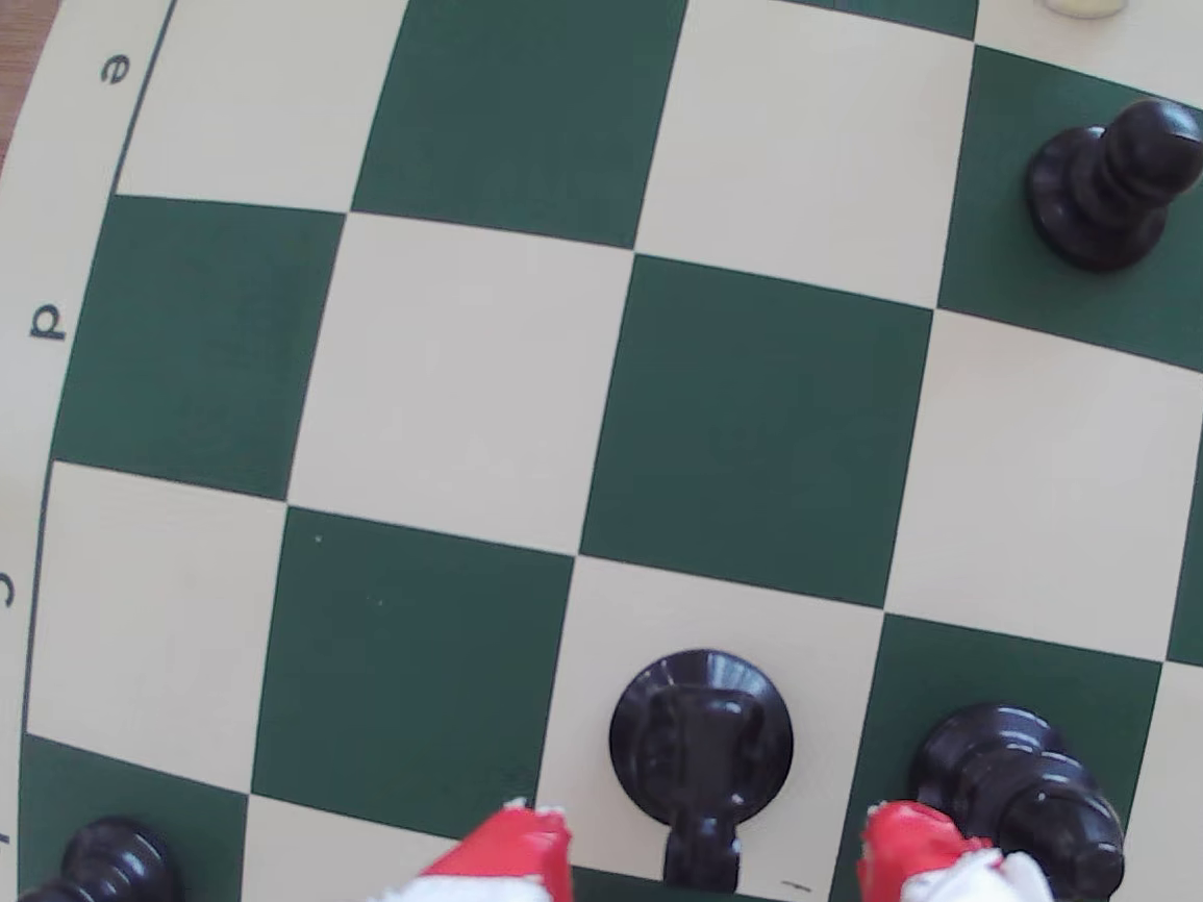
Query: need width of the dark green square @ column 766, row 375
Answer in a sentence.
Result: The true width of the dark green square @ column 766, row 375 is 0.036 m.
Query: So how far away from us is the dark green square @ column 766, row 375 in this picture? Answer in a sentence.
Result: In this image, the depth of the dark green square @ column 766, row 375 is roughly 0.151 m.
